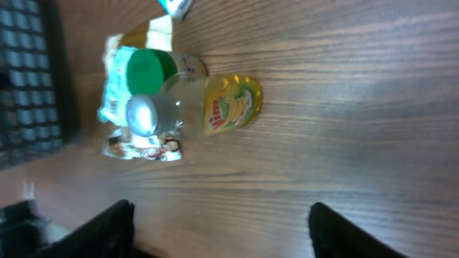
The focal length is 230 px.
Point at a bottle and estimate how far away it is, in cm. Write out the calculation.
Location: (203, 106)
Opposite edges: (193, 138), (195, 75)
Size in pixels = √((195 - 193)² + (138 - 75)²) = 63 px
Real size ≈ 5.5 cm
Depth = focal length × real size / size in pixels = 230 × 5.5 / 63 = 20.1 cm
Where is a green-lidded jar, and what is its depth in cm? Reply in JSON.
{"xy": [153, 64], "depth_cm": 25.8}
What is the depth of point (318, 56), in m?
0.24
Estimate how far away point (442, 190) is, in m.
0.21
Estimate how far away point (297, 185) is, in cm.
27.7
